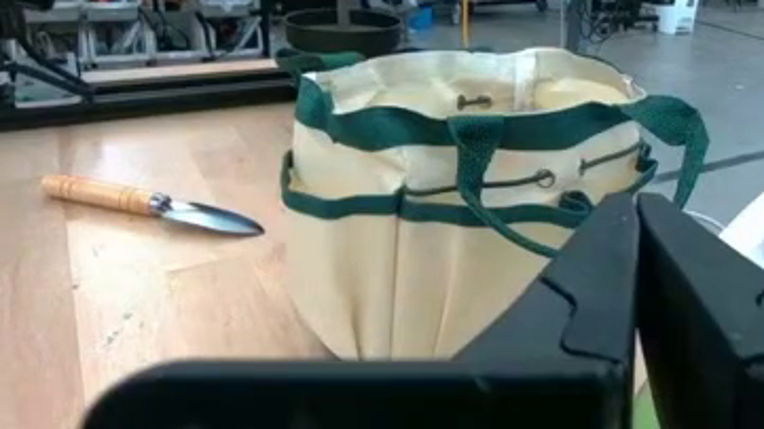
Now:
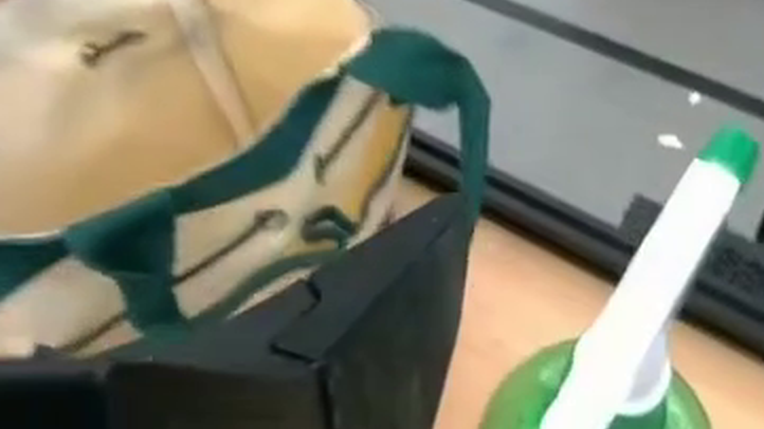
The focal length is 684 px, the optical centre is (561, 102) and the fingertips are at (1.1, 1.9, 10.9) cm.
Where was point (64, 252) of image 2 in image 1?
[440, 135]
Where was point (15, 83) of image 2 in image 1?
[425, 96]
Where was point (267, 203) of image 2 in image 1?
[547, 166]
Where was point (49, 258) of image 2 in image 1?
[433, 132]
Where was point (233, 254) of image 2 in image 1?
[517, 189]
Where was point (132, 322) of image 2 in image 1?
[459, 191]
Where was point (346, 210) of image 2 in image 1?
[590, 197]
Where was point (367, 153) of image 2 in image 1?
[613, 180]
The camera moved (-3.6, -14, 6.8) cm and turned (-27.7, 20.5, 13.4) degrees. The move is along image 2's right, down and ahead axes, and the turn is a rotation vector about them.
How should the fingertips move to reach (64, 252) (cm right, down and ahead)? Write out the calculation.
In image 1: (440, 135)
Lens distortion: small
With the camera's turn undone = (440, 135) rotated by (27.7, -20.5, -13.4) degrees = (97, -168)
Parallax in y = -168 - 252 = -420 px
Pixels from centre = -168 - 102 = -270 px
Depth = (focal length · move down - pixels from centre · move ahead) / parallax = (684 · (-14) - (-270) · 6.8) / (-420) = (-9576 - (-1836)) / (-420) = -7740 / (-420) = 18.4 cm
Right of the camera ≈ -13.6 cm
Down from the camera ≈ 4.1 cm
From the fingertips = (right, down, depth) - fingertips = (-13.6, 4.1, 18.4) - (1.1, 1.9, 10.9) = (-14.7, 2.2, 7.5) cm
Between the fingers? no
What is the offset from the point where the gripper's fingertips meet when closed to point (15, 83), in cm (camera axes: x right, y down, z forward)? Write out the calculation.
In image 1: (425, 96)
Lens distortion: small
With the camera's turn undone = (425, 96) rotated by (27.7, -20.5, -13.4) degrees = (51, -218)
Parallax in y = -218 - 83 = -301 px
Pixels from centre = -218 - 102 = -320 px
Depth = (focal length · move down - pixels from centre · move ahead) / parallax = (684 · (-14) - (-320) · 6.8) / (-301) = (-9576 - (-2176)) / (-301) = -7400 / (-301) = 24.6 cm
Right of the camera ≈ -19.9 cm
Down from the camera ≈ -0.7 cm
From the fingertips = (right, down, depth) - fingertips = (-19.9, -0.7, 24.6) - (1.1, 1.9, 10.9) = (-21.0, -2.6, 13.7) cm
Between the fingers? no
